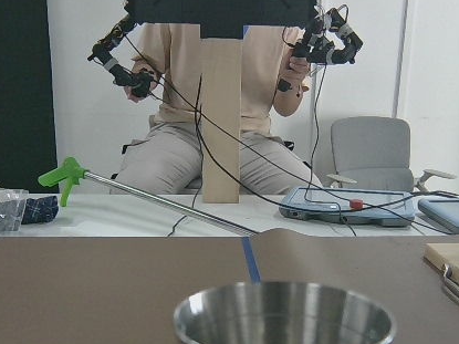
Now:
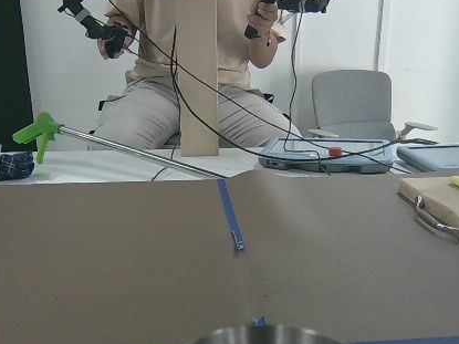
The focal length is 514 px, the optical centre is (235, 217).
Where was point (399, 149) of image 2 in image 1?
[420, 202]
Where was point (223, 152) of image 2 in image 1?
[243, 199]
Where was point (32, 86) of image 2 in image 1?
[57, 126]
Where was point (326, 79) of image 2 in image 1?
[346, 125]
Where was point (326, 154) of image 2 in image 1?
[347, 206]
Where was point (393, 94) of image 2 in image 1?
[411, 141]
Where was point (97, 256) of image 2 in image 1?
[124, 321]
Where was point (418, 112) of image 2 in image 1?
[437, 159]
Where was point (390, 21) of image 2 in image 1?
[410, 70]
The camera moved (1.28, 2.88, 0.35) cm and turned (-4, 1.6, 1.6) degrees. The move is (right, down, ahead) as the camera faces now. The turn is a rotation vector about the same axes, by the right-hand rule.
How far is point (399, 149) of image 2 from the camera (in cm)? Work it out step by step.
Same point in image 1: (420, 202)
Lens distortion: small
Corrected for the turn = (420, 202) rotated by (4, -1.6, -1.6) degrees = (404, 161)
Shift in y = 161 - 149 = 12 px
Pixels from centre = 161 - 217 = -56 px
Depth = (focal length × move down - pixels from centre × move ahead) / shift = (514 × 2.88 - (-56) × 0.35) / 12 = (1480.32 - (-19.6)) / 12 = 1499.92 / 12 = 125.0 cm
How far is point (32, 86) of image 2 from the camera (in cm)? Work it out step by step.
Same point in image 1: (57, 126)
Lens distortion: small
Corrected for the turn = (57, 126) rotated by (4, -1.6, -1.6) degrees = (35, 93)
Shift in y = 93 - 86 = 7 px, too small to triangulate
Depth ≈ 236.8 cm
